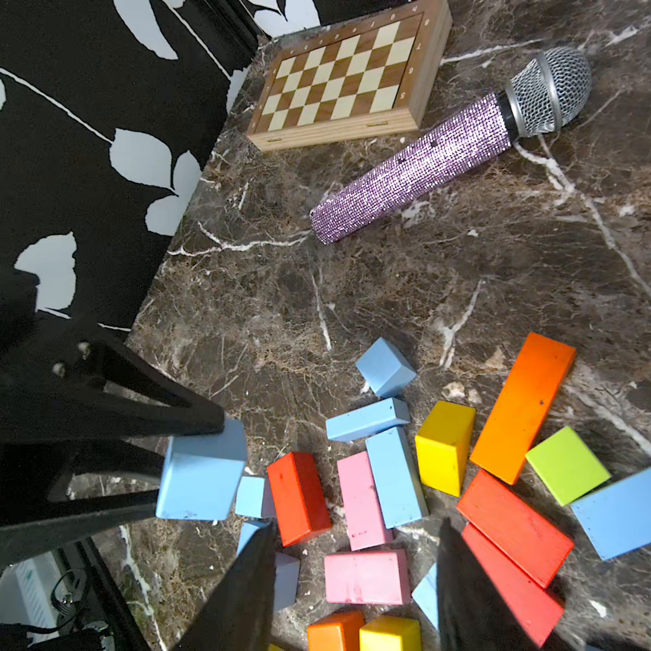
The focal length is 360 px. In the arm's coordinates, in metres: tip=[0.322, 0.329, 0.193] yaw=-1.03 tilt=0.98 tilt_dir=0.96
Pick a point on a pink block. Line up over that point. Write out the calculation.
Pink block: at (366, 577)
Where the gripper would land: (494, 519)
Gap right in the picture ≈ -0.091 m
Gap up in the picture ≈ -0.036 m
Picture right, in the arm's axes = (cos(yaw), sin(yaw)) = (cos(-1.03), sin(-1.03)) = (0.515, -0.857)
Picture up, in the arm's axes = (-sin(yaw), cos(yaw)) = (0.857, 0.515)
Move = gap right × picture right + gap up × picture up = -0.091 × (0.515, -0.857) + (-0.036) × (0.857, 0.515) = (-0.078, 0.059) m
Goal = tip + move = (0.322, 0.329) + (-0.078, 0.059) = (0.244, 0.388) m
Length of the move = √((-0.078)² + 0.059²) = 0.098 m
Lined up to begin with (within 0.02 m)? 0.098 ≥ 0.02, so no
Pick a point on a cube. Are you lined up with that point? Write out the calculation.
Cube: at (202, 471)
Where the gripper would land: (494, 519)
Gap right in the picture ≈ -0.075 m
Gap up in the picture ≈ 0.018 m
Picture right, in the arm's axes = (cos(yaw), sin(yaw)) = (cos(-1.03), sin(-1.03)) = (0.515, -0.857)
Picture up, in the arm's axes = (-sin(yaw), cos(yaw)) = (0.857, 0.515)
Move = gap right × picture right + gap up × picture up = -0.075 × (0.515, -0.857) + 0.018 × (0.857, 0.515) = (-0.023, 0.074) m
Goal = tip + move = (0.322, 0.329) + (-0.023, 0.074) = (0.299, 0.403) m
Length of the move = √((-0.023)² + 0.074²) = 0.077 m
Lined up (within 0.02 m)? 0.077 ≥ 0.02, so no
